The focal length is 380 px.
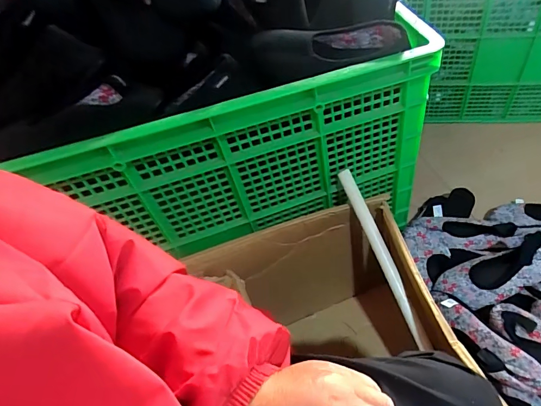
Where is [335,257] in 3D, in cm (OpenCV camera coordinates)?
(14.1, 11.7, 79.2)

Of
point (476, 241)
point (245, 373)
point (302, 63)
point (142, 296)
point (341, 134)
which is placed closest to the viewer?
point (245, 373)

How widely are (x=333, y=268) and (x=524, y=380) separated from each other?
1.345 ft

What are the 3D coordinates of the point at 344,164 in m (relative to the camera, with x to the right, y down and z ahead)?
(0.142, -0.071, 0.705)

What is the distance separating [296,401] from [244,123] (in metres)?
0.41

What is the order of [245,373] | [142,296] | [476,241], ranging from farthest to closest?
[476,241]
[142,296]
[245,373]

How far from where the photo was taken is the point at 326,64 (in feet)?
1.91

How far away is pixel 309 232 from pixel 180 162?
264 mm

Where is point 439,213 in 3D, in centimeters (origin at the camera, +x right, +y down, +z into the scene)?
(41.9, 2.7, 89.1)

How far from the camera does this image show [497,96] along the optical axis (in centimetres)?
112.5

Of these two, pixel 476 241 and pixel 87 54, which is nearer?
pixel 87 54

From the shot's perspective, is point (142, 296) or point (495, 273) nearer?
point (142, 296)

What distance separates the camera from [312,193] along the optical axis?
0.73 m

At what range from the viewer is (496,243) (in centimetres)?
80.3

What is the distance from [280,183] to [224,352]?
429mm

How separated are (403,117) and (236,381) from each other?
532 mm

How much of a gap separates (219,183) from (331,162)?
202 mm

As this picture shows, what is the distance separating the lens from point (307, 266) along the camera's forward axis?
2.587 ft

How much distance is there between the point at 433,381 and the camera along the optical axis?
1.135 ft

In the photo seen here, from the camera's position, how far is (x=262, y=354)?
322mm

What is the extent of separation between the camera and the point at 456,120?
1215 mm

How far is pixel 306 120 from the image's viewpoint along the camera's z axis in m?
0.61

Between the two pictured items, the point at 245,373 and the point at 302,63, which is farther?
the point at 302,63
